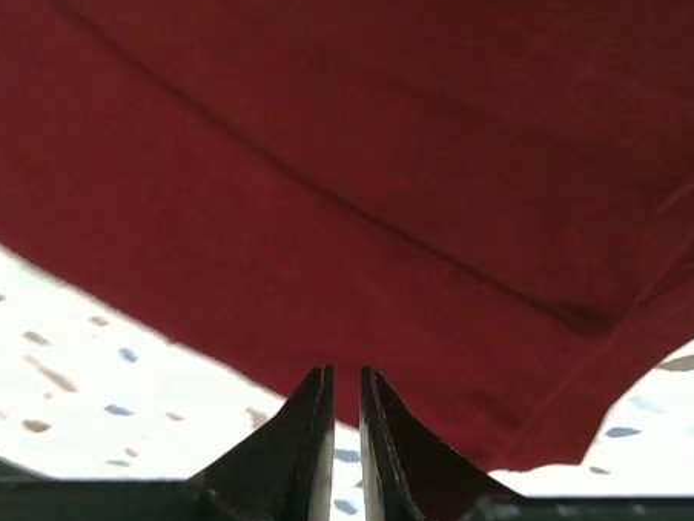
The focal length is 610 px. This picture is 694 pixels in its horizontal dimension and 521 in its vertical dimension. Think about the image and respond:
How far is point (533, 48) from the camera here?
0.398 feet

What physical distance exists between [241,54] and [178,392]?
0.540 feet

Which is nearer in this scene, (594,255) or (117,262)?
(594,255)

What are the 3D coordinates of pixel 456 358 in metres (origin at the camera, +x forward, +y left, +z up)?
(0.187, -0.034, -0.031)

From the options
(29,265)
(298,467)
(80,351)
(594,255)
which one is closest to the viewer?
(298,467)

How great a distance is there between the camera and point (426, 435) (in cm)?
9.6

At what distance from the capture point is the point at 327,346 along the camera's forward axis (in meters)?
0.20

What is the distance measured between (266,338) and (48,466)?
0.22 meters

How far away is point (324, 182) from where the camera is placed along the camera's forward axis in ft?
0.52

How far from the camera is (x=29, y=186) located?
18.3 centimetres

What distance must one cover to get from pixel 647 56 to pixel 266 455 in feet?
0.34

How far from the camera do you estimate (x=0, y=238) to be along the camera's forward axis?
202 millimetres

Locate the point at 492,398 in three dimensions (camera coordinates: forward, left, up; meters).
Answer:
(0.200, -0.049, -0.046)

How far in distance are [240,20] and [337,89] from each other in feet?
0.08

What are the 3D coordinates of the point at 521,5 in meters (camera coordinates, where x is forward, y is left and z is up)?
(0.117, -0.033, 0.048)

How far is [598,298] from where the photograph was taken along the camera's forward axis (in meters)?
0.16

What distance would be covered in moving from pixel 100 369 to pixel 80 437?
7.5 centimetres

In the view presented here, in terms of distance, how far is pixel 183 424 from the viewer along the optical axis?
27.6 cm

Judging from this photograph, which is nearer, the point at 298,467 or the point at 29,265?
the point at 298,467

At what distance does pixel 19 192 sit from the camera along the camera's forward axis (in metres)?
0.19

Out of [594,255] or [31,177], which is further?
[31,177]

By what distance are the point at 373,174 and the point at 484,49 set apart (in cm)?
4.1

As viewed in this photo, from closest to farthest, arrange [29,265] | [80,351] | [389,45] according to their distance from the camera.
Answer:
[389,45]
[29,265]
[80,351]
